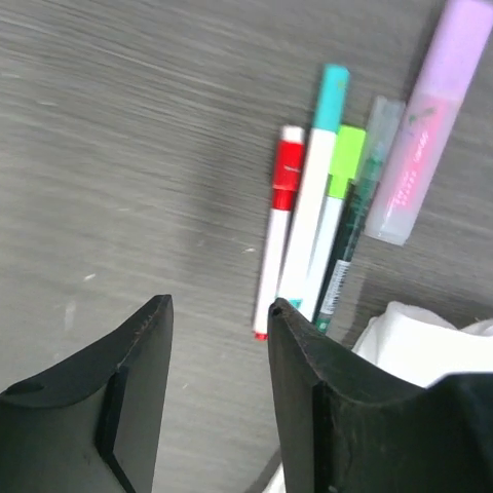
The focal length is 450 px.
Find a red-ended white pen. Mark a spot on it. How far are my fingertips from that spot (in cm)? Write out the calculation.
Where the fingertips would meet: pixel (216, 305), depth ~ 14.9 cm
Red-ended white pen: pixel (290, 151), depth ~ 21.7 cm
Ahead = object depth - fingertip depth = 21.7 - 14.9 = 6.8 cm
Right of the fingertips ~ 3.4 cm
Down from the fingertips ~ -6.7 cm
Straight-line distance = sqrt(ahead**2 + right**2 + down**2) = sqrt(6.8**2 + 3.4**2 + (-6.7)**2) = 10.1 cm
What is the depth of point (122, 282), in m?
0.239
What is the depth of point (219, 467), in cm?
26.4
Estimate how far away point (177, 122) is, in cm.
22.2
